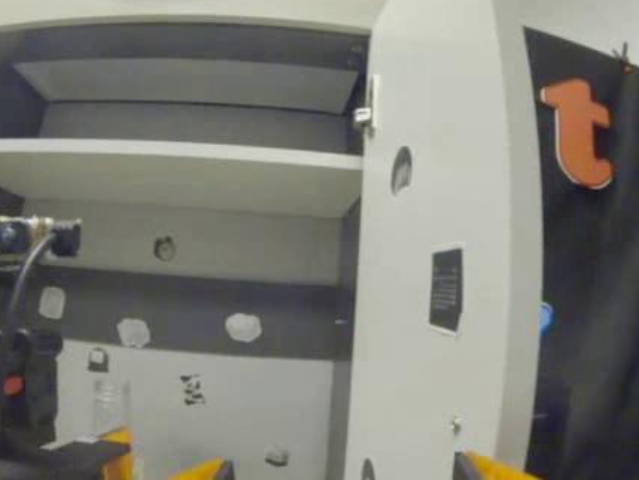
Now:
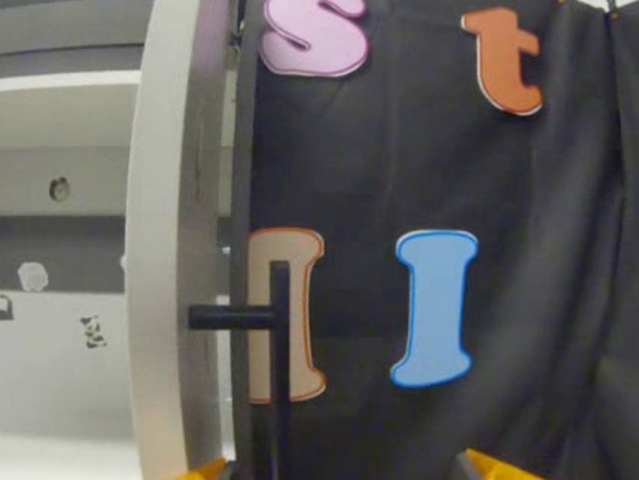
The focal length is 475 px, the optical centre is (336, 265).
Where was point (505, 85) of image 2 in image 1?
[580, 159]
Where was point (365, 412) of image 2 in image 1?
hidden
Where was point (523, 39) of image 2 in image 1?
[596, 111]
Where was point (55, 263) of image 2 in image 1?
[158, 320]
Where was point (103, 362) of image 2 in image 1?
[202, 420]
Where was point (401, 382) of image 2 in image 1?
hidden
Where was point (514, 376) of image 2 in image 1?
[577, 434]
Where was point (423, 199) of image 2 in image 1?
hidden
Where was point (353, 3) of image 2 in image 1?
hidden
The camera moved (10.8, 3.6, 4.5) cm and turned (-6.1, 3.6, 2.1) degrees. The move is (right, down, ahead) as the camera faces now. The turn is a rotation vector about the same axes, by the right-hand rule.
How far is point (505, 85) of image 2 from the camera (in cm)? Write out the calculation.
Same point in image 1: (580, 159)
Lens distortion: too large to triangulate
Estimated depth: about 80.3 cm
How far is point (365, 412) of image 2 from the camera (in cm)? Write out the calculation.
Same point in image 1: hidden, so can't triangulate
Estimated depth: about 82.0 cm
